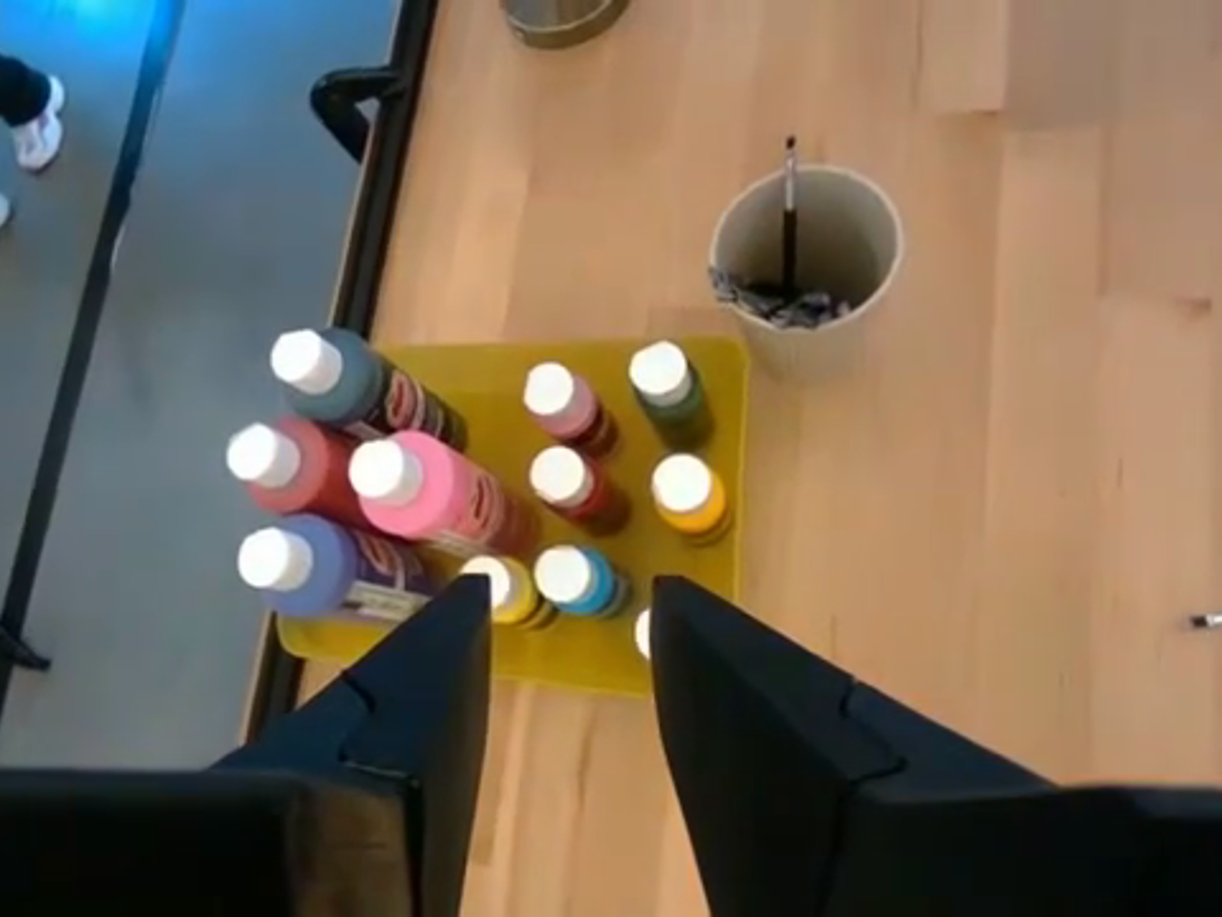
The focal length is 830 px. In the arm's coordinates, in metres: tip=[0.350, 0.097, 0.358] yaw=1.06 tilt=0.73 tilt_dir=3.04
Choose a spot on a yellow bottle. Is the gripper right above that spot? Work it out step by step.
Yellow bottle: at (691, 492)
Spot straight below the gripper: (747, 701)
Error right in the picture ~ -0.010 m
Error up in the picture ~ 0.089 m
Picture right, in the arm's axes = (cos(yaw), sin(yaw)) = (cos(1.06), sin(1.06)) = (0.489, 0.872)
Picture up, in the arm's axes = (-sin(yaw), cos(yaw)) = (-0.872, 0.489)
Move = error right * picture right + error up * picture up = -0.010 * (0.489, 0.872) + 0.089 * (-0.872, 0.489) = (-0.082, 0.035) m
Goal = tip + move = (0.350, 0.097) + (-0.082, 0.035) = (0.268, 0.132) m
Distance to move = sqrt((-0.082)**2 + 0.035**2) = 0.089 m
Lined up (within 0.02 m)? 0.089 >= 0.02, so no
